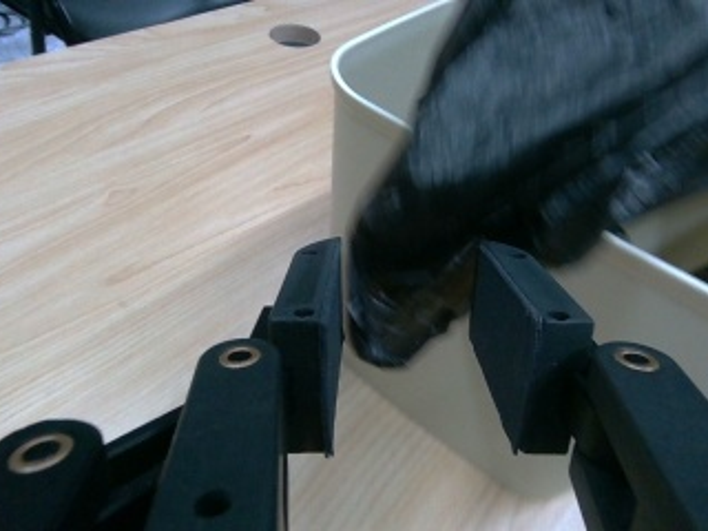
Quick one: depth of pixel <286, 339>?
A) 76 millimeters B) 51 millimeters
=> A
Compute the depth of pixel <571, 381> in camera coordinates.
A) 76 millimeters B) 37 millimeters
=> A
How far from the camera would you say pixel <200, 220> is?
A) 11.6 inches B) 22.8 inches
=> A
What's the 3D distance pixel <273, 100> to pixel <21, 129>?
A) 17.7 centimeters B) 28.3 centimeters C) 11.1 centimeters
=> A
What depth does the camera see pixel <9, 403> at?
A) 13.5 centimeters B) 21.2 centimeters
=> B
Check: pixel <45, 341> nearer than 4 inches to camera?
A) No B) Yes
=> A
